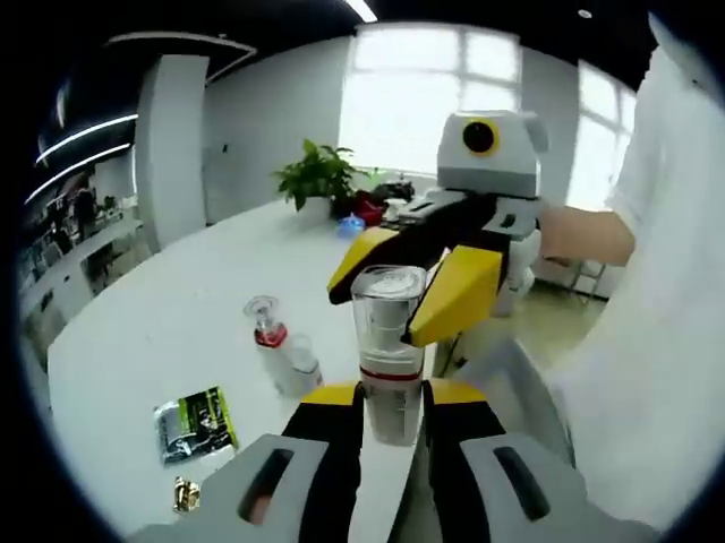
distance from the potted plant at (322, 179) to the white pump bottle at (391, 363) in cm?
90.7

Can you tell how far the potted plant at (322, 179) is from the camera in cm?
85.6

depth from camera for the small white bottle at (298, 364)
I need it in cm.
26.6

